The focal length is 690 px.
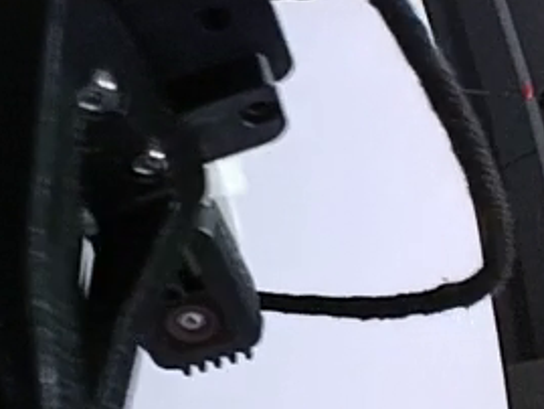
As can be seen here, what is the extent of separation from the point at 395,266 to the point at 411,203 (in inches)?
3.55

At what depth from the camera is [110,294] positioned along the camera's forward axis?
0.114 metres

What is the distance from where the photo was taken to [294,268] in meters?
0.790

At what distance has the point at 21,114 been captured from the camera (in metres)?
0.090

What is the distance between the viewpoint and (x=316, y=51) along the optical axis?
90.2cm

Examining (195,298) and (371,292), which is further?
(371,292)

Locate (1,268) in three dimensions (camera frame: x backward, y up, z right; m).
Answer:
(-0.087, -0.008, -0.036)

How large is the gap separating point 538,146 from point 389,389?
2.584 meters

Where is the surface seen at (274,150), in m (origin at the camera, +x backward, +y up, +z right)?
(-0.827, 0.064, 0.003)

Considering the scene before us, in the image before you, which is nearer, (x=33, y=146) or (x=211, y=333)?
(x=33, y=146)

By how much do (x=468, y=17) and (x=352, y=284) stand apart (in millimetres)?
3006

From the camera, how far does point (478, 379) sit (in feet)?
2.829

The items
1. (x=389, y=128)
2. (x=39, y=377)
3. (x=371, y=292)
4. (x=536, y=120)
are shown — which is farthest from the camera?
(x=536, y=120)

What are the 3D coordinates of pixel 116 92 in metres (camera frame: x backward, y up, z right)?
(-0.112, 0.019, -0.026)

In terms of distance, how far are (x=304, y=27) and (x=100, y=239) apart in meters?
0.823

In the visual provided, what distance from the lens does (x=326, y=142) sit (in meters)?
0.860

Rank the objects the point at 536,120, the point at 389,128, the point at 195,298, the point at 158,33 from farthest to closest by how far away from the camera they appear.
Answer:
1. the point at 536,120
2. the point at 389,128
3. the point at 195,298
4. the point at 158,33

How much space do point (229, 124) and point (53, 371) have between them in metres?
0.071

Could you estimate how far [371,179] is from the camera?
34.30 inches

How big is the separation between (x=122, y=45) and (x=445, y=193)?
2.767 feet

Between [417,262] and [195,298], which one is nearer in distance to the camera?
[195,298]

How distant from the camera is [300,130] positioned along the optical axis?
85.1cm

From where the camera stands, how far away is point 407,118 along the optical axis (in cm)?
92.9
